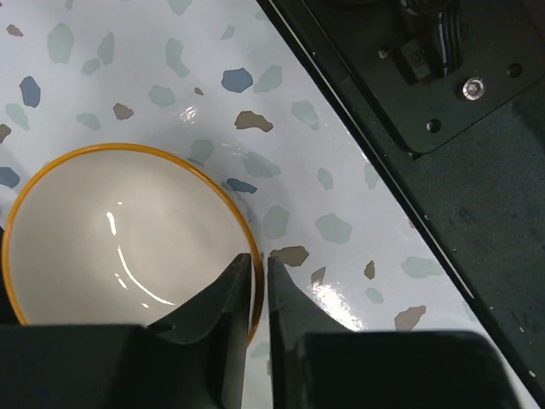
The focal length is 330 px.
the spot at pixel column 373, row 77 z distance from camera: 15.1 centimeters
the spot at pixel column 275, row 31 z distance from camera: 16.1 centimeters
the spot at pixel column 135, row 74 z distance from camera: 17.1 centimeters
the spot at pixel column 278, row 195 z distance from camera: 17.6 centimeters
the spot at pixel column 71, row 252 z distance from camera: 15.9 centimeters
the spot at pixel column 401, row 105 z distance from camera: 15.2 centimeters
